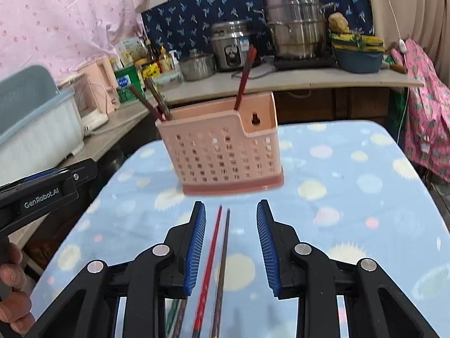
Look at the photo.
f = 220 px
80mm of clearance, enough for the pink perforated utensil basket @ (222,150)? no
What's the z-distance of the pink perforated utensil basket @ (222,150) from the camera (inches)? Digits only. 13.2
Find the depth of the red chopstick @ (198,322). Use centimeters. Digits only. 19.3
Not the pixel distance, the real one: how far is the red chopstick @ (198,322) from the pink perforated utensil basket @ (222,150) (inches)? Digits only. 9.5
